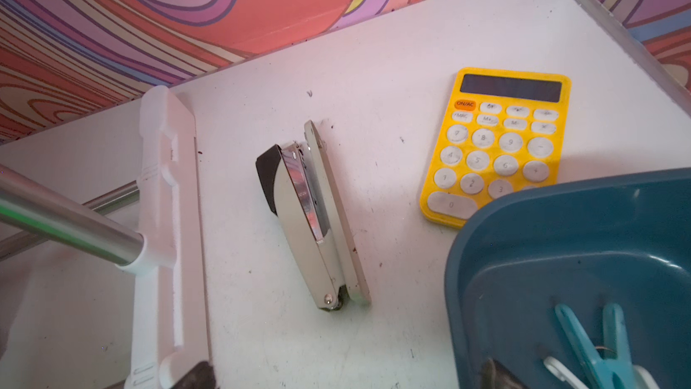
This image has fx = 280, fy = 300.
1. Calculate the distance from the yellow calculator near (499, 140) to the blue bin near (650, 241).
My estimate is 4.2 in.
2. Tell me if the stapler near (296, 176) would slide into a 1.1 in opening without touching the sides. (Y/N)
N
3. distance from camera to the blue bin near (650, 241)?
Depth: 6.6 in.
